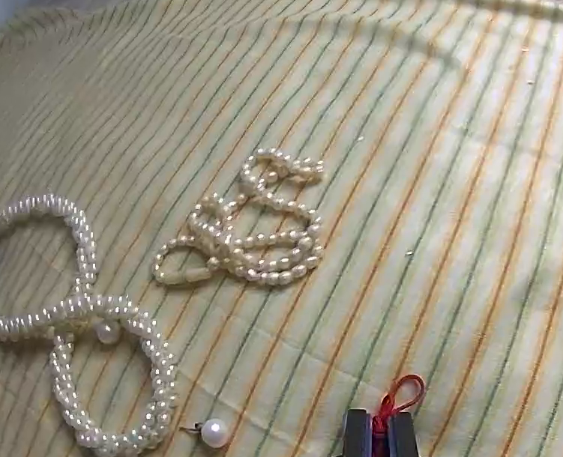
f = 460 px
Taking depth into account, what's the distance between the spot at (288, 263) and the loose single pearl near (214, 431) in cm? 5.7
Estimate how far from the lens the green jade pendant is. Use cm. no green jade pendant visible
